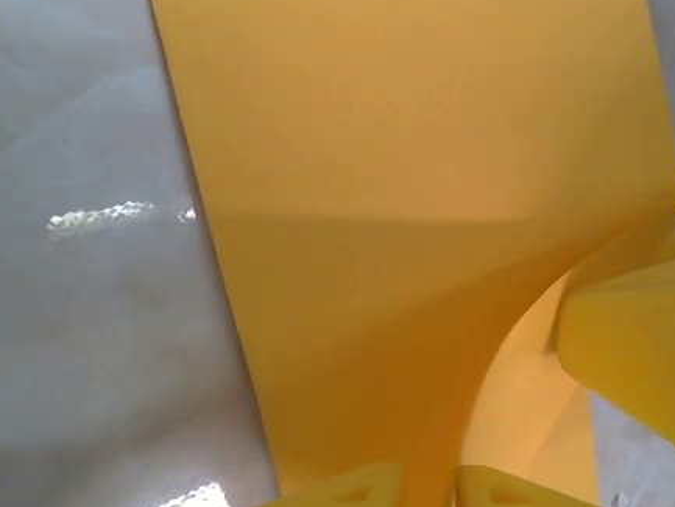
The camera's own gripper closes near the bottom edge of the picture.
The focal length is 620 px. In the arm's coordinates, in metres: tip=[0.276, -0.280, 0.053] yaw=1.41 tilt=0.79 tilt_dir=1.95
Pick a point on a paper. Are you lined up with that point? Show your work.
Paper: pixel (417, 77)
Spot straight below the gripper: (306, 428)
Offset right in the picture ≈ 0.027 m
Offset up in the picture ≈ 0.072 m
Picture right, in the arm's axes = (cos(yaw), sin(yaw)) = (cos(1.41), sin(1.41)) = (0.160, 0.987)
Picture up, in the arm's axes = (-sin(yaw), cos(yaw)) = (-0.987, 0.160)
Move = offset right × picture right + offset up × picture up = 0.027 × (0.160, 0.987) + 0.072 × (-0.987, 0.160) = (-0.067, 0.038) m
Target = tip + move = (0.276, -0.280) + (-0.067, 0.038) = (0.209, -0.242) m
Length of the move = √((-0.067)² + 0.038²) = 0.077 m
Lined up (within 0.02 m)? 0.077 ≥ 0.02, so no
